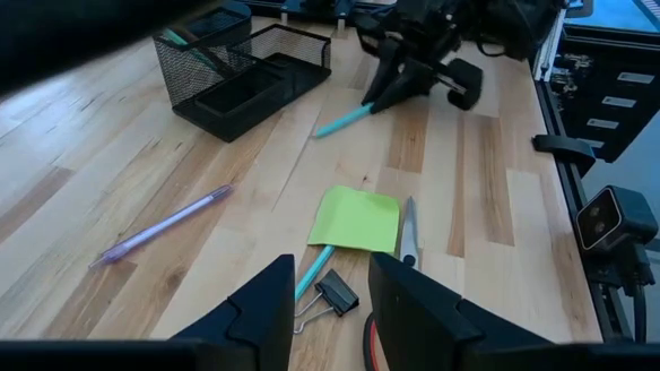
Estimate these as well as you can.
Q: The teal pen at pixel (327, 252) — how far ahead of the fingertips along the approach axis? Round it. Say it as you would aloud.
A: Nineteen centimetres.
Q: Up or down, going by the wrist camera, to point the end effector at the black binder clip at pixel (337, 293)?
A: Down.
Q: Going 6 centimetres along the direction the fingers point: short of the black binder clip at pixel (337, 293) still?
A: Yes.
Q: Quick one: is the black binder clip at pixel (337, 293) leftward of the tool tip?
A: No.
